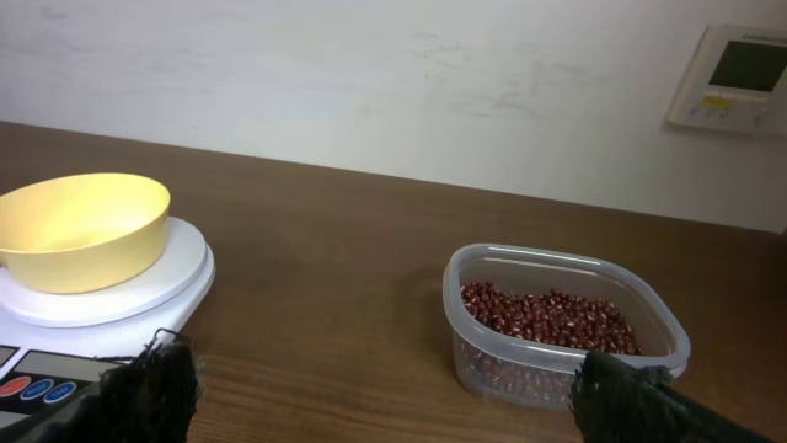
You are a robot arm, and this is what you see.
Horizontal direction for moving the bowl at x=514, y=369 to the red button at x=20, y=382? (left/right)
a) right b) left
b) left
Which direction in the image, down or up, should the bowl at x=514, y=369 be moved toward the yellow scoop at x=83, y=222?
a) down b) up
b) up
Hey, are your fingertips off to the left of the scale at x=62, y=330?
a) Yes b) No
b) No
